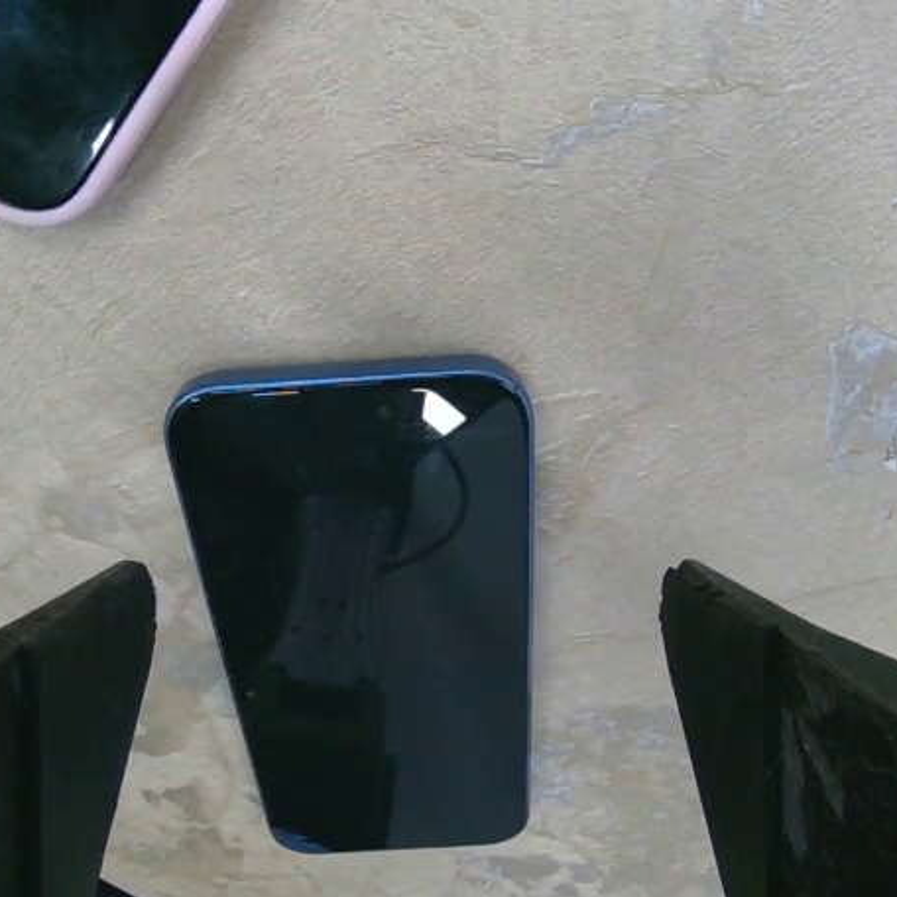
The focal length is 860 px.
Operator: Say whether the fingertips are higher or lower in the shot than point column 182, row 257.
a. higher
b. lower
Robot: b.
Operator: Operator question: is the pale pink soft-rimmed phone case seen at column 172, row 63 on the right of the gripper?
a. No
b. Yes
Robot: a.
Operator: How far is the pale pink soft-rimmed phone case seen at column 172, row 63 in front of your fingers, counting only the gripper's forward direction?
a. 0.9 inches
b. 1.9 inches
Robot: b.
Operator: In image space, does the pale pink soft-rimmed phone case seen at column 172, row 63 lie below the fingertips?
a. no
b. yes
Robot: a.
